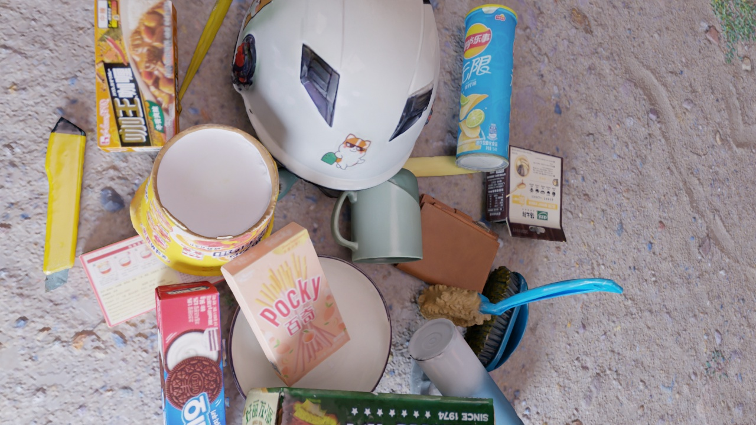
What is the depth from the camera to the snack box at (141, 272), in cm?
56.2
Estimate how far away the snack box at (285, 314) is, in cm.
54.3
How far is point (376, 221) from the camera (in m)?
0.594
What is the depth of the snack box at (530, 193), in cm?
75.9
